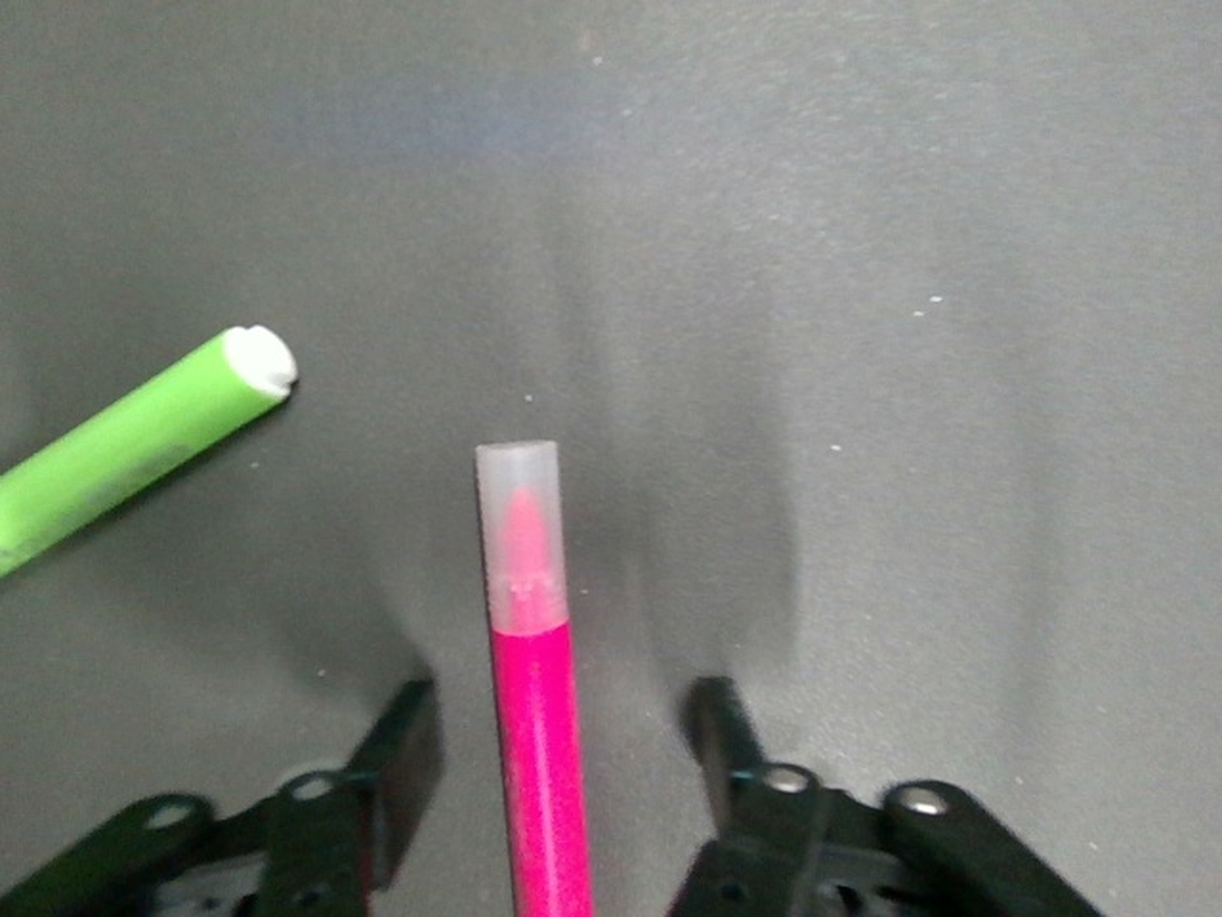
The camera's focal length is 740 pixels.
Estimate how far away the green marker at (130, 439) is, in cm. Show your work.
Actual size ≈ 1.6 cm
Endpoints: (109, 405), (156, 480)
Apparent size = √((156 - 109)² + (480 - 405)²) = 89 px
Distance from the camera = focal length · actual size / apparent size = 740 · 1.6 / 89 = 13.3 cm
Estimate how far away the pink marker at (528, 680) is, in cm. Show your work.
Actual size ≈ 1.5 cm
Endpoints: (495, 683), (573, 677)
Apparent size = √((573 - 495)² + (683 - 677)²) = 78 px
Distance from the camera = focal length · actual size / apparent size = 740 · 1.5 / 78 = 14.2 cm
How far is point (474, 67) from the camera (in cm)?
13.6
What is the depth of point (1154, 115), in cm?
13.5
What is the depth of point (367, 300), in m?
0.142
